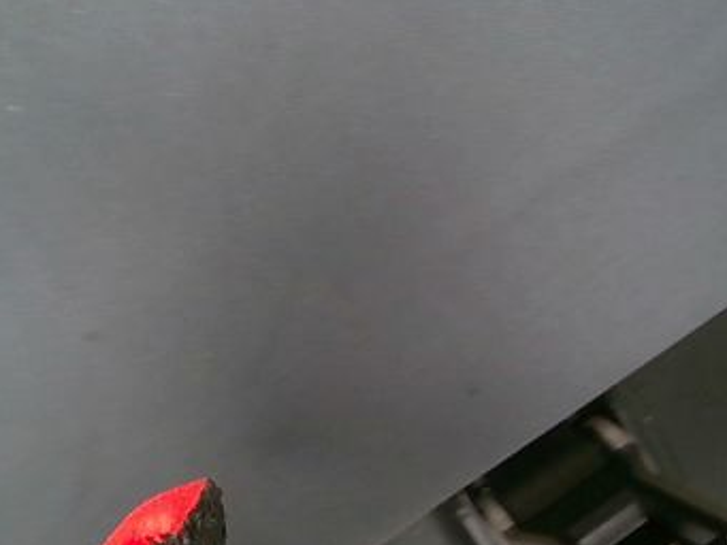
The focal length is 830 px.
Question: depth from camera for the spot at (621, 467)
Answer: around 29.9 inches

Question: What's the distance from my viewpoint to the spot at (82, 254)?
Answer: around 7.2 inches

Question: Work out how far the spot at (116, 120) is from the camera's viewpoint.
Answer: around 7.1 inches

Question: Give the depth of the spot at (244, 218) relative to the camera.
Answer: around 7.5 inches

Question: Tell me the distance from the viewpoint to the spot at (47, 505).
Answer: around 7.5 inches

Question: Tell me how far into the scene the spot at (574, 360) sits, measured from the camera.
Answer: around 8.5 inches

